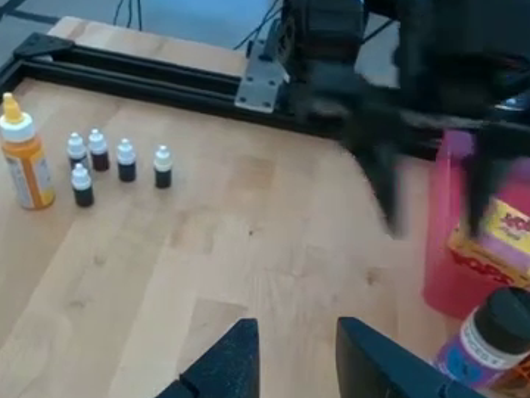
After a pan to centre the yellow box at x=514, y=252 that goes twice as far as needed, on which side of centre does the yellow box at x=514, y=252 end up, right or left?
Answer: left
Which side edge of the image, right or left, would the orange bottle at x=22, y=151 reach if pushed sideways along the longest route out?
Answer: right
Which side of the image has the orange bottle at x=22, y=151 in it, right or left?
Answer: left
